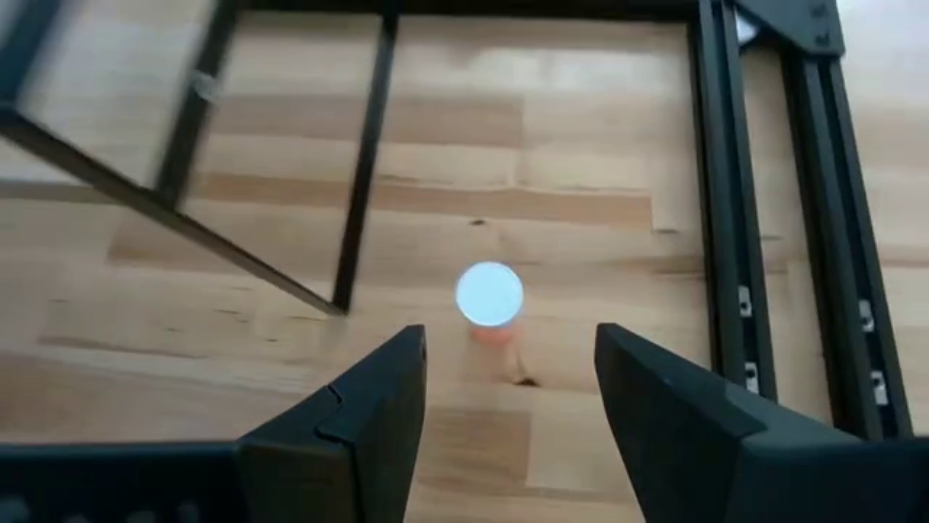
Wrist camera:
What side-to-side motion aligns the claw with the shelf leg located at x=363, y=160?
[1] right 3.0 inches
[2] left 3.0 inches
=> 2
Could you work out how far sideways the hand has to go to line up with the white cap located at x=488, y=297?
=> Left 0.2 inches.
What's the remaining forward stroke to the shelf leg located at x=363, y=160?
[1] 7.4 inches
[2] 34.3 inches
[3] 15.9 inches
=> 1
Along the gripper's pointing direction, how far is the fingertip plane from the white cap located at x=488, y=297?
[1] 9.6 inches
[2] 2.9 inches
[3] 17.5 inches
[4] 5.2 inches
=> 2
